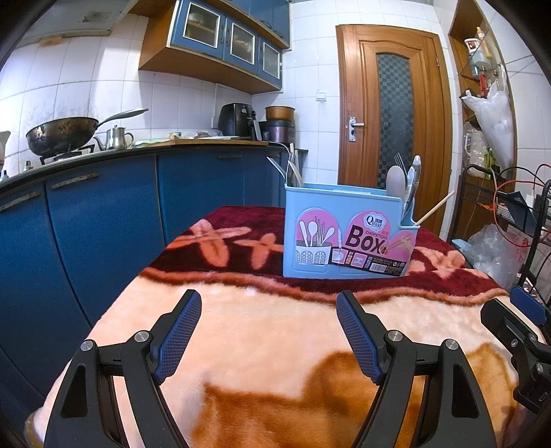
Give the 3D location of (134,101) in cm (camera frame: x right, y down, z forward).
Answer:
(-74.2, -73.2, 80.4)

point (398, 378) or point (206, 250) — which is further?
point (206, 250)

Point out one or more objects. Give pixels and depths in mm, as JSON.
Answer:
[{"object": "light blue utensil box", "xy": [347, 241], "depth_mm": 246}]

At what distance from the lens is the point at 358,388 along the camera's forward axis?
119 millimetres

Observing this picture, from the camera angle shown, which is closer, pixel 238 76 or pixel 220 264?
pixel 220 264

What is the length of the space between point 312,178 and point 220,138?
867 mm

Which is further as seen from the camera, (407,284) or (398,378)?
(407,284)

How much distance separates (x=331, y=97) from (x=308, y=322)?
1.661 metres

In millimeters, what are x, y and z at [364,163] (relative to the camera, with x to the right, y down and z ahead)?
(653, -506, 1321)

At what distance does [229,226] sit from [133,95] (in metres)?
1.057

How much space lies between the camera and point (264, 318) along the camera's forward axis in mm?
196

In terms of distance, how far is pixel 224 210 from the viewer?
535 millimetres

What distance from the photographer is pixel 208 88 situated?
1203 mm

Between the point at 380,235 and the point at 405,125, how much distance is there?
4.601ft

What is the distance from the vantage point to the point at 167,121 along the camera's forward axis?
103.1cm

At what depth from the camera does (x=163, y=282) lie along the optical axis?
0.796ft

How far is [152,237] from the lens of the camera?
2.123 ft

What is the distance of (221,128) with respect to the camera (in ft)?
3.947
